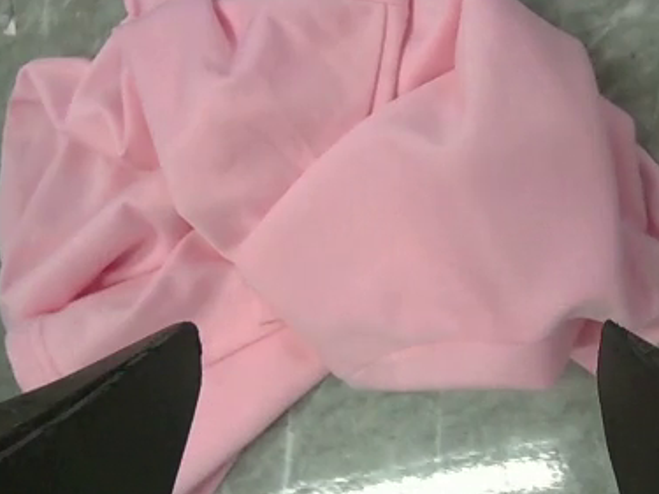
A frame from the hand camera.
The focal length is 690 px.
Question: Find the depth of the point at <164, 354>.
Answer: 13 centimeters

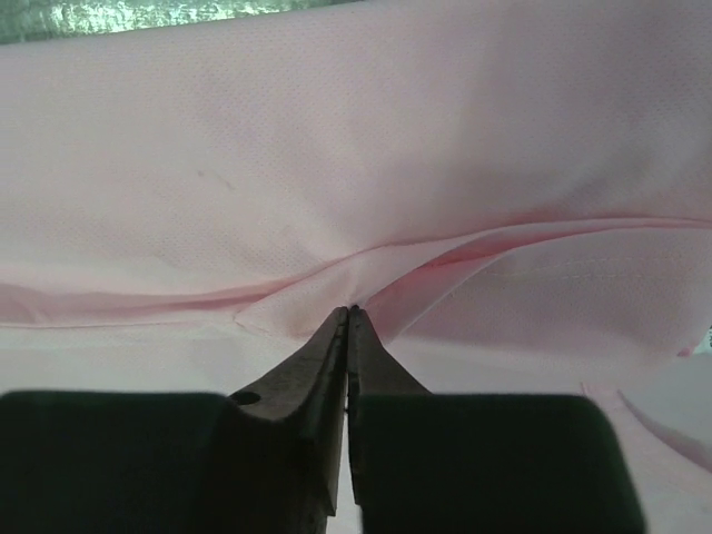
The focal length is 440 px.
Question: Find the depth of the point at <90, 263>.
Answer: 16 centimeters

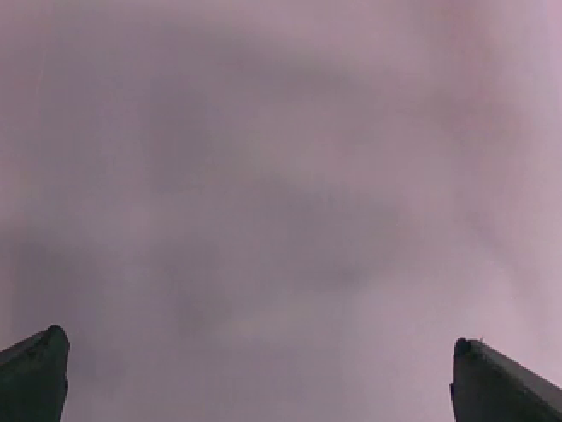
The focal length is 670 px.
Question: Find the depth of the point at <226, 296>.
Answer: 20 centimeters

